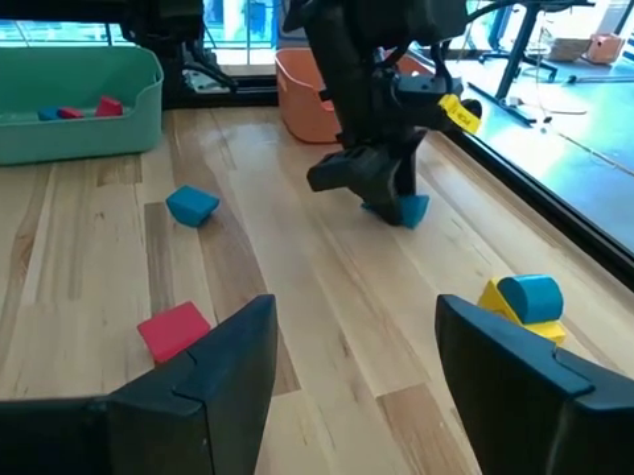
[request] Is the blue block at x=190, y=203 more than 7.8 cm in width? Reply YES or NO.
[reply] NO
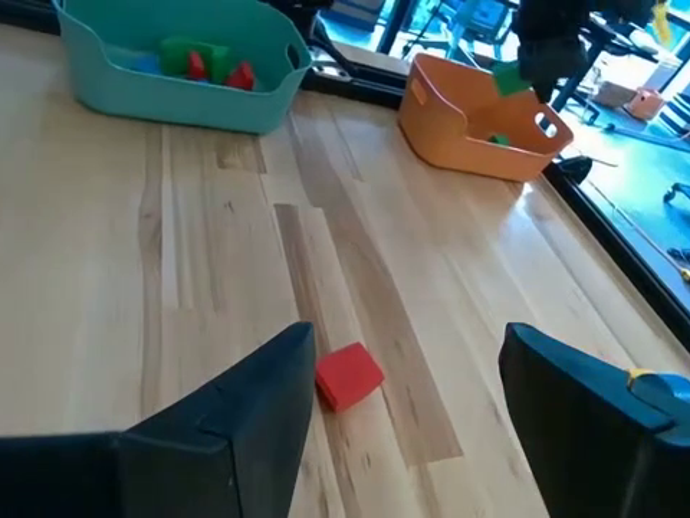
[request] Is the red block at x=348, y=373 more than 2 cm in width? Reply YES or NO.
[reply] YES
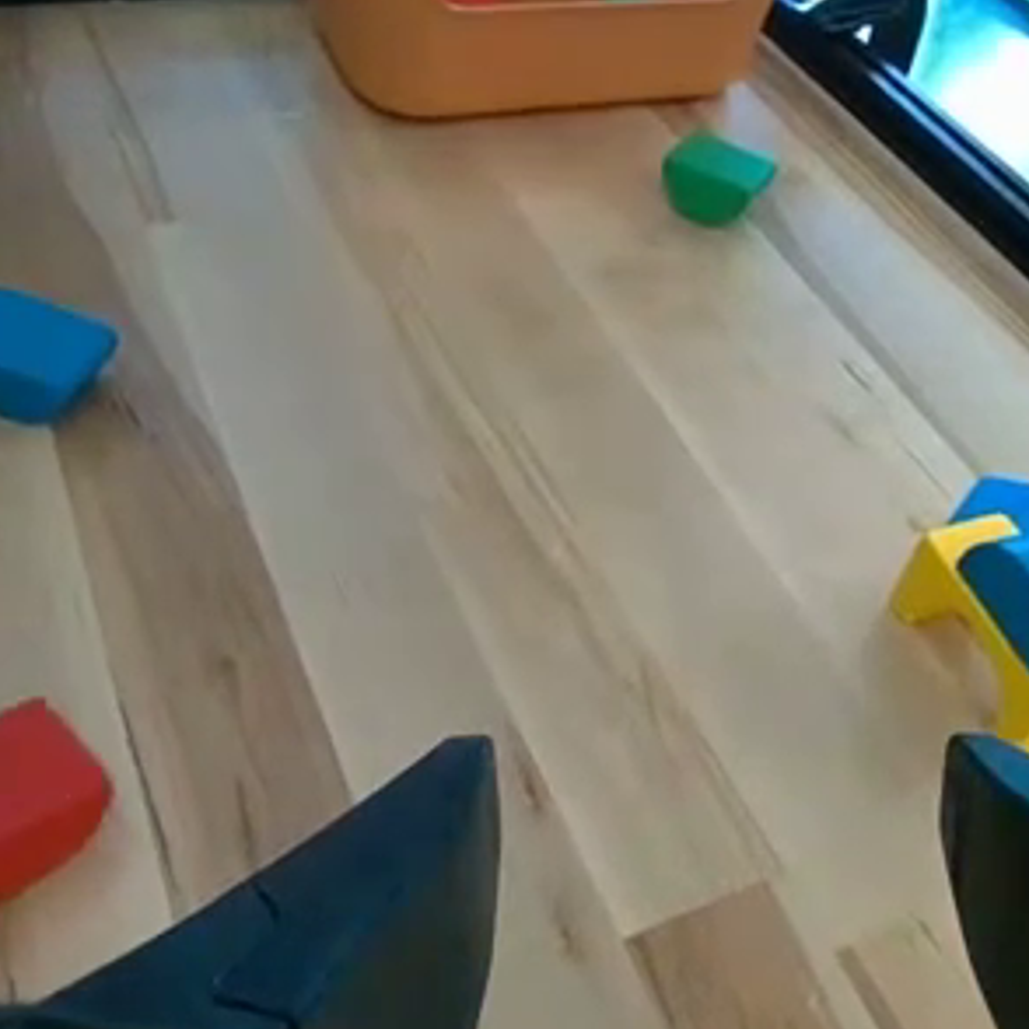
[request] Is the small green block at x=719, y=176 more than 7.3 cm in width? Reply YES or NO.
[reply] NO
